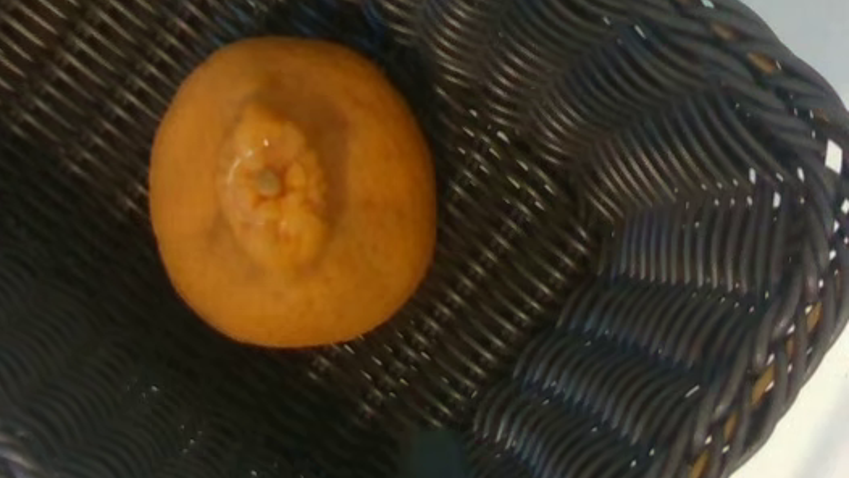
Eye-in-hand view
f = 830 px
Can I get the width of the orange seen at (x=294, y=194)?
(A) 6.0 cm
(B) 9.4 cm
B
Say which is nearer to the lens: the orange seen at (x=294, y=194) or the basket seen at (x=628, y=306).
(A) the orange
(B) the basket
A
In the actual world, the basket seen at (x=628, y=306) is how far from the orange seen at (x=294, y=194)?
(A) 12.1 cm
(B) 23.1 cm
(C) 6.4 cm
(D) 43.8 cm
A
